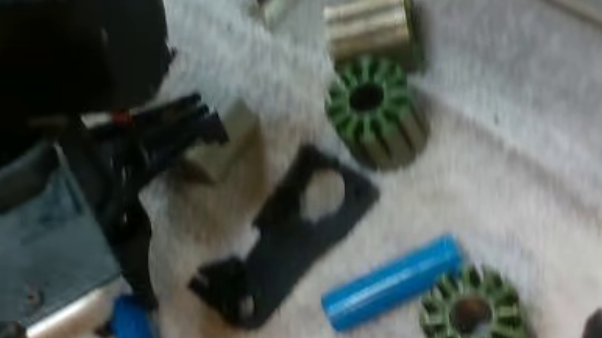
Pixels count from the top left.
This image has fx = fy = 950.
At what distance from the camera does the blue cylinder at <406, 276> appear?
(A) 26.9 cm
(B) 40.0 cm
(B)
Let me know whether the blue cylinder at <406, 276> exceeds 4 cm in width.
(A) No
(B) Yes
(A)
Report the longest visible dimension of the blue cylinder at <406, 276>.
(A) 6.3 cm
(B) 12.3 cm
(A)
